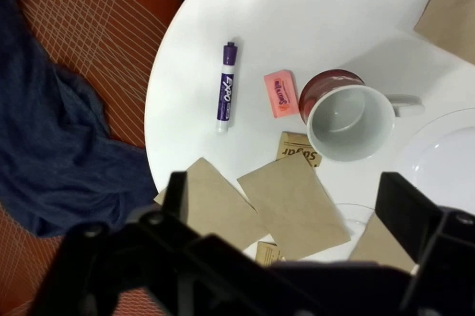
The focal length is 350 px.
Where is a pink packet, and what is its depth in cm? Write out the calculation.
Pixel: (281, 93)
Edge pixels: (277, 72), (286, 116)
Apparent size = sqrt((286 - 277)^2 + (116 - 72)^2) = 45 px
Real size: about 6.1 cm
Depth = focal length * real size / apparent size = 350 * 6.1 / 45 = 47.4 cm
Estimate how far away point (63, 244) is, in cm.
10.0
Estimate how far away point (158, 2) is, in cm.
70.3
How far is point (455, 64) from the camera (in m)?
0.434
